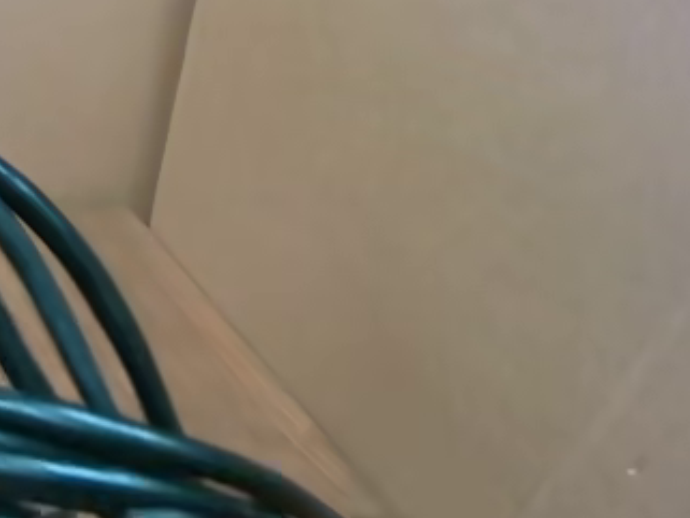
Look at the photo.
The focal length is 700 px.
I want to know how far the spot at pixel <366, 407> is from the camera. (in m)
0.730 m
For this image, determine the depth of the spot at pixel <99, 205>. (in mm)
1055 mm
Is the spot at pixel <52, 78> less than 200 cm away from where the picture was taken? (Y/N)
Y
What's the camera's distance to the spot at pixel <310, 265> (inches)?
30.4 in
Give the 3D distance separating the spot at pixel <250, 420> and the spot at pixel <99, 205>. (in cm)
47.9 cm
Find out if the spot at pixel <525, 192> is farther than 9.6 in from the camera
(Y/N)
Y
